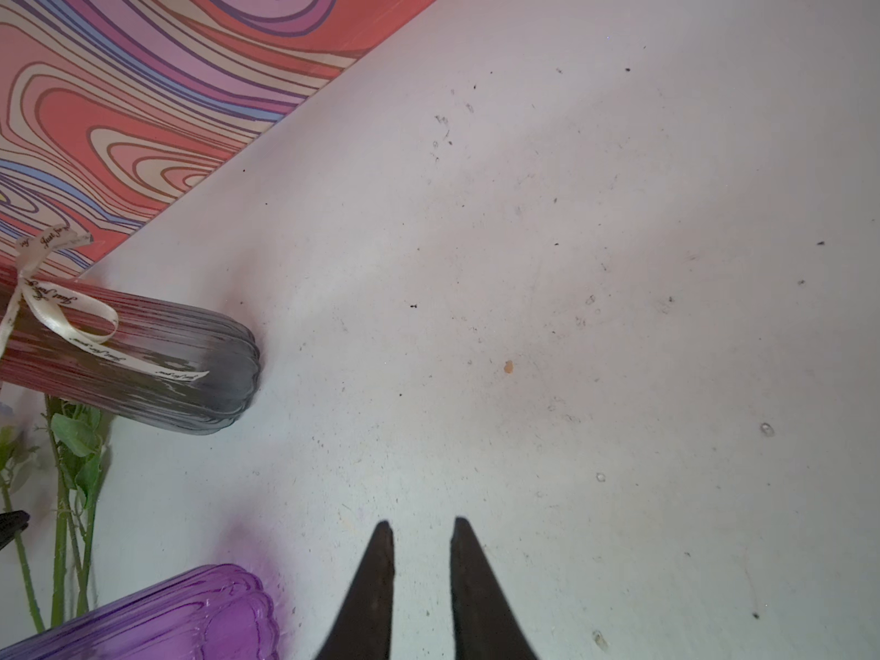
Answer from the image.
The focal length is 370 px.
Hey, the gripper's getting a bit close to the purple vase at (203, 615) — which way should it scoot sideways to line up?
left

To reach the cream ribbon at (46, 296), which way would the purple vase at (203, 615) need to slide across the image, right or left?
left

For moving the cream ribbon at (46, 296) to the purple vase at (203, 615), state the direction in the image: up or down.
down

